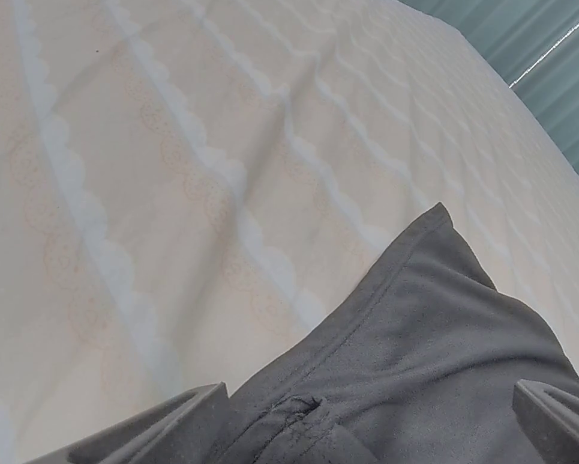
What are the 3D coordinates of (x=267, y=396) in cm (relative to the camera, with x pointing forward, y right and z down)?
(13.1, -1.2, 7.2)

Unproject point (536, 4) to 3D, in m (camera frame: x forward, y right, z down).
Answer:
(0.893, 1.005, -1.025)

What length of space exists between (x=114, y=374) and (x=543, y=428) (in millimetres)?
149

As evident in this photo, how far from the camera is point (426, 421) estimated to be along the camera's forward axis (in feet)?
0.47

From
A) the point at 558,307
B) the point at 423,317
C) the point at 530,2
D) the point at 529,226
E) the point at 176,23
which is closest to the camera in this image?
the point at 423,317

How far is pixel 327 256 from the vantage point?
188 millimetres

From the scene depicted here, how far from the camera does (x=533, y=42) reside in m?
0.97

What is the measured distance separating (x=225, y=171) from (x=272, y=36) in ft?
0.67

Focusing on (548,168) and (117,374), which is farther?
(548,168)

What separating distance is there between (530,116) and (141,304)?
1200 mm

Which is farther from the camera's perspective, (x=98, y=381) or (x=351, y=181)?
(x=351, y=181)

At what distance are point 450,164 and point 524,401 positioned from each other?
307mm

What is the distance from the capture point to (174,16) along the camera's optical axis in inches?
9.76

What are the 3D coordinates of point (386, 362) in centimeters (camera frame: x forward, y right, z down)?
(15.5, 5.0, 7.1)

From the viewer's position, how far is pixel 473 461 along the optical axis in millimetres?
140

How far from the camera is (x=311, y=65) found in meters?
0.29

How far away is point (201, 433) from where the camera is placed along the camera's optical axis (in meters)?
0.08

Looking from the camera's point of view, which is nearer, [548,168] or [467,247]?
[467,247]

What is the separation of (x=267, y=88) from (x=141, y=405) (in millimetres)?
229

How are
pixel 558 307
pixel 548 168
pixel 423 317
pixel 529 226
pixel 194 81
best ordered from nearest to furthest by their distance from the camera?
pixel 423 317
pixel 194 81
pixel 558 307
pixel 529 226
pixel 548 168

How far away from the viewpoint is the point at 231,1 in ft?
1.01

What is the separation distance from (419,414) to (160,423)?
13.7 centimetres

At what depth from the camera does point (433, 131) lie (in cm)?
34.4
